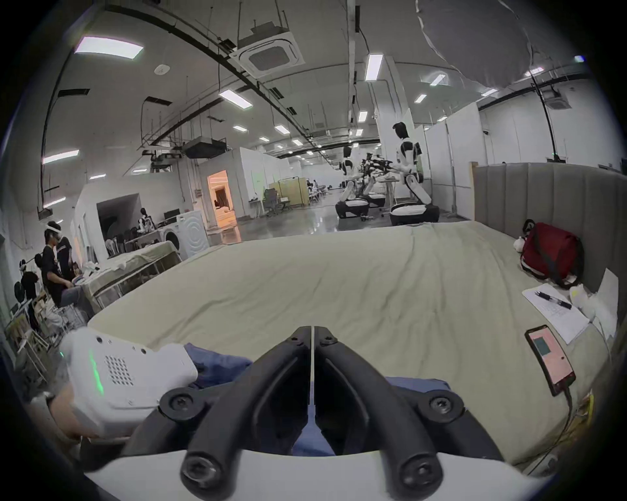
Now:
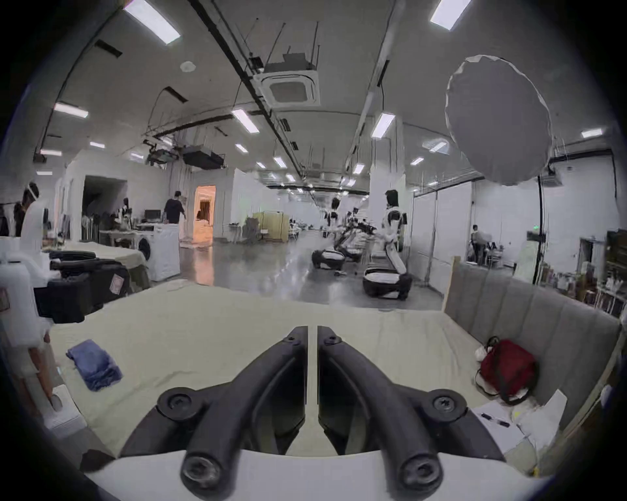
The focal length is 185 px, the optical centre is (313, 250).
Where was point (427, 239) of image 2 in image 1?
[446, 170]
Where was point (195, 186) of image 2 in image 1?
[205, 177]
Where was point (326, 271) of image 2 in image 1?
[352, 219]
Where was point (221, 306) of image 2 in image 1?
[253, 252]
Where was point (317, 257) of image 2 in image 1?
[341, 208]
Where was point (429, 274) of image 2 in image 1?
[456, 203]
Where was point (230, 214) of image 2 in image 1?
[246, 192]
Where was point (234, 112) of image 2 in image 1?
[222, 94]
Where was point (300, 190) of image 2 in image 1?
[310, 153]
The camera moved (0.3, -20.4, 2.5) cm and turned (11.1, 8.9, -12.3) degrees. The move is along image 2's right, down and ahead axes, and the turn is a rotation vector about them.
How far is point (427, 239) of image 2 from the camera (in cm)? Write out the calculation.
In image 1: (446, 170)
Lens distortion: too large to triangulate
Depth by eye ≈ 310.8 cm
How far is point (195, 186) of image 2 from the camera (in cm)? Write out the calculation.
In image 1: (205, 177)
Lens distortion: too large to triangulate
Depth by eye ≈ 655.2 cm
